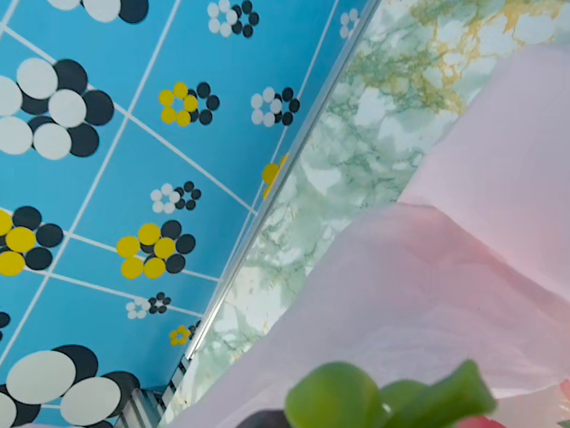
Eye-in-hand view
Q: Tell me the distance from the camera to the spot at (350, 158).
A: about 52.2 centimeters
Q: Give me the range from the camera to the spot at (323, 44).
A: about 65.7 centimeters
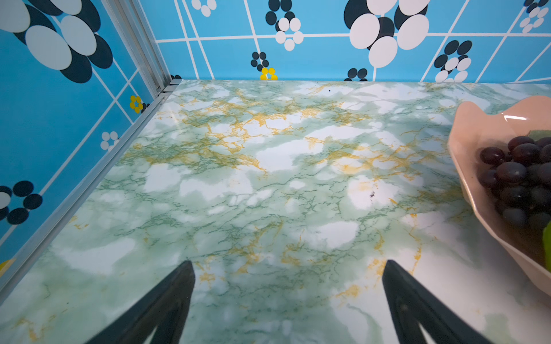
Q: Tell me the distance from the camera to the spot at (469, 24).
A: about 36.0 centimeters
Q: Give me the range from the camera to the spot at (238, 40).
A: about 38.6 centimeters
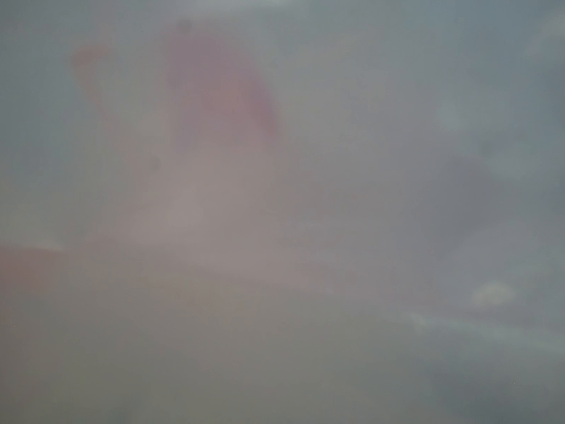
Q: Tell me the distance from the camera to the spot at (131, 375).
A: about 8.1 centimeters
Q: Give me the range from the camera to the spot at (516, 397).
A: about 6.4 centimeters
